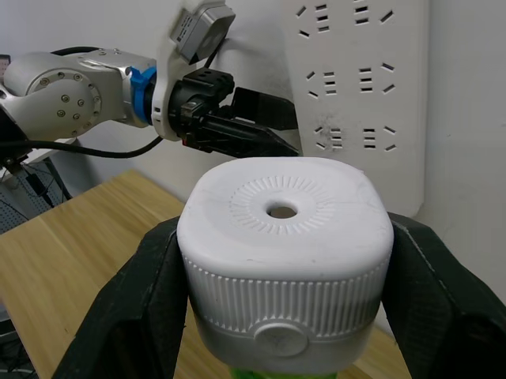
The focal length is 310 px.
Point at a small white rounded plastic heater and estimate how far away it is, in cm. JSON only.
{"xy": [285, 238], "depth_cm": 7.2}
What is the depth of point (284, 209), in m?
0.092
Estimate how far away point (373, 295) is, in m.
0.073
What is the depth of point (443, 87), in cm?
19.5
